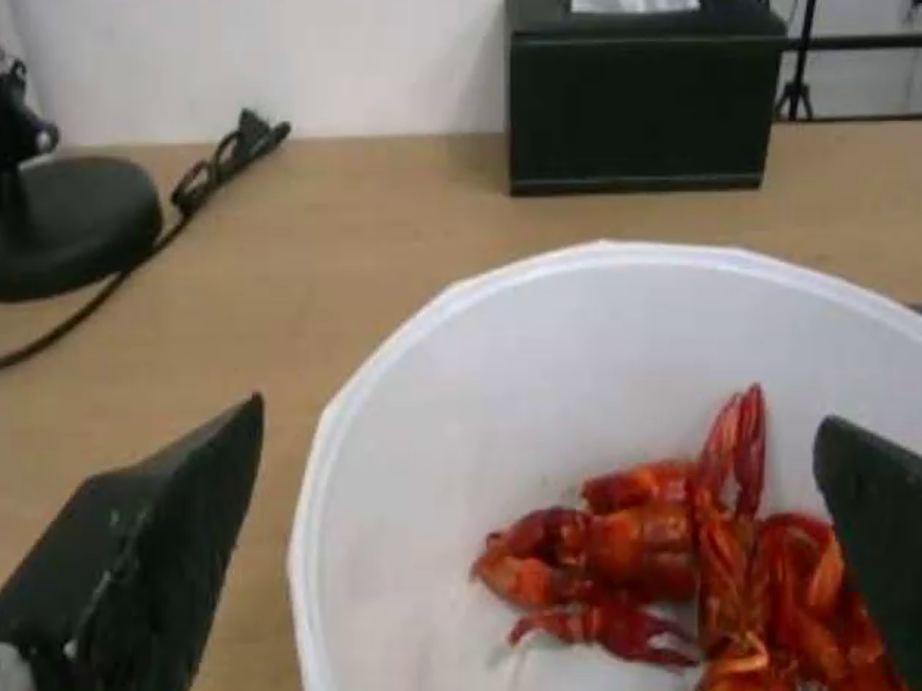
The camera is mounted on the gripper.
| length (the tissue box) | 20.2cm |
